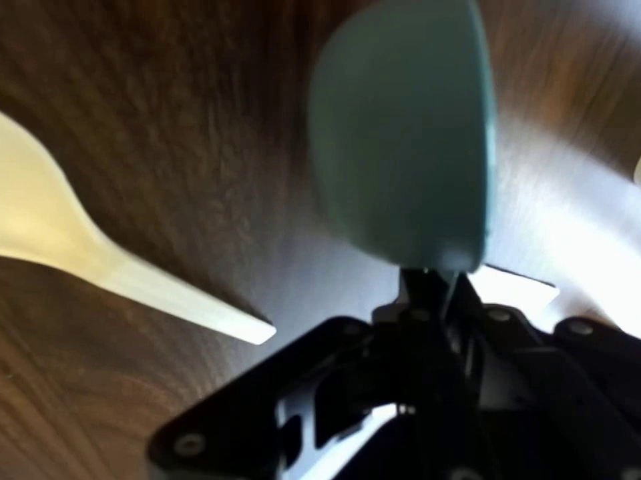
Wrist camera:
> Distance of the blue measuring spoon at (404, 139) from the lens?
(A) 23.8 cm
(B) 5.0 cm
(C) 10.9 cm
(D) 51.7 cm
(C)
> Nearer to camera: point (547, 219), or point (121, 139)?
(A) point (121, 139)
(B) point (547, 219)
(A)
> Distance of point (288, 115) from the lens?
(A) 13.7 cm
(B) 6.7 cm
(A)
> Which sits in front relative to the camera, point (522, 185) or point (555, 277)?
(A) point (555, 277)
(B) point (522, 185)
(B)
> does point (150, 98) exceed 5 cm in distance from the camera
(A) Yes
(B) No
(A)
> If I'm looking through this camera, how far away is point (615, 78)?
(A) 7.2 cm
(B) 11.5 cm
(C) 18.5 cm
(C)
